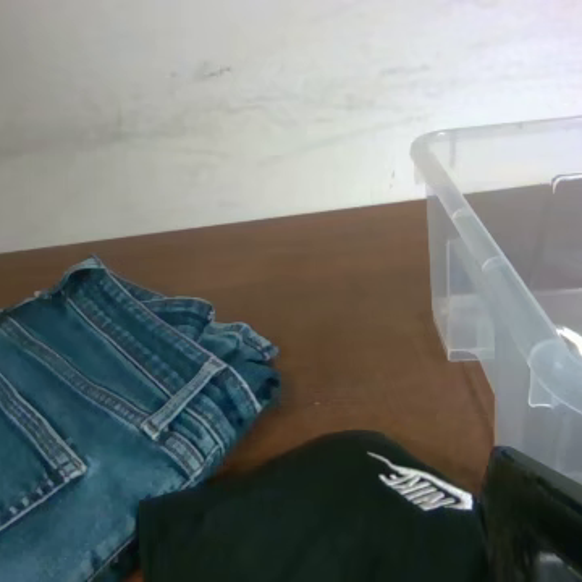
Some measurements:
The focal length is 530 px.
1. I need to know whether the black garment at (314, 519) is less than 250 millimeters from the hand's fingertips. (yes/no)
Yes
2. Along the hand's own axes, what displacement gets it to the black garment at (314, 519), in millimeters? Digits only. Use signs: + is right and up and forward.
[+37, -118, +92]
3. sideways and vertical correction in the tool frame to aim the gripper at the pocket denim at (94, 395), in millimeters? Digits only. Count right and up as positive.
[-86, -132]
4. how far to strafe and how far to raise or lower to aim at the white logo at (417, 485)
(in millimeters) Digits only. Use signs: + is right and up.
[+81, -104]
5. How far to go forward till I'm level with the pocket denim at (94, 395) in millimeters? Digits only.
198
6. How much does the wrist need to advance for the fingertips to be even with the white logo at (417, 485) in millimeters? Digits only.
97
